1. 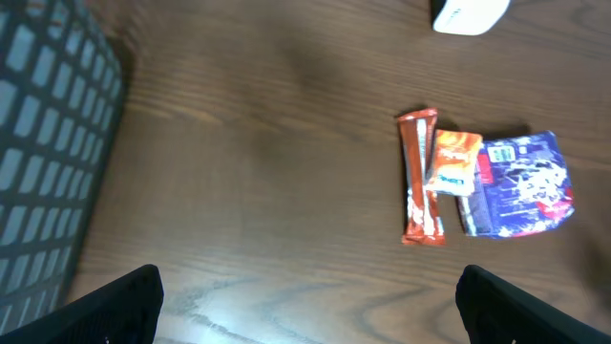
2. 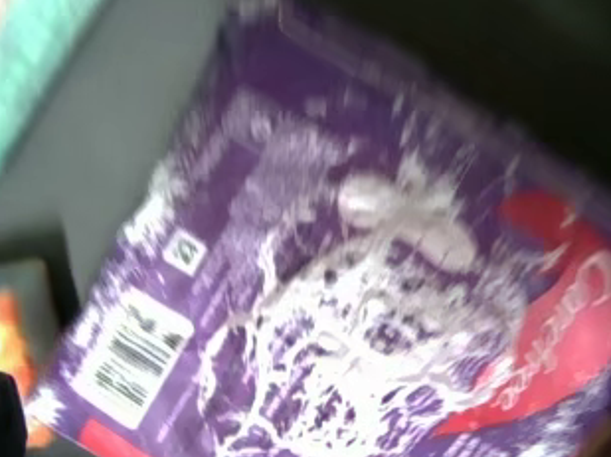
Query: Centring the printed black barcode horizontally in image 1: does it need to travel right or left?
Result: Left.
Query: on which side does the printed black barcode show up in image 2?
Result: Left.
